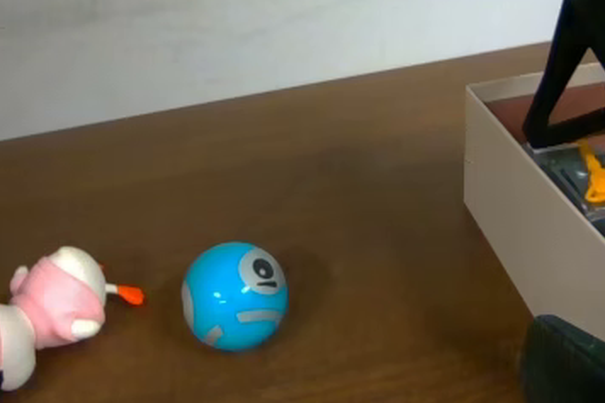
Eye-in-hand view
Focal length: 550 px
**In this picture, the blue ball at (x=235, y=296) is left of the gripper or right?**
left

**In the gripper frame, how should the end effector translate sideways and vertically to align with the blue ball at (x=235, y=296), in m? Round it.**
0.01 meters to the left, 0.12 meters down

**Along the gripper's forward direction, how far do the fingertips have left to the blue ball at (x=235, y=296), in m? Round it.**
around 0.15 meters

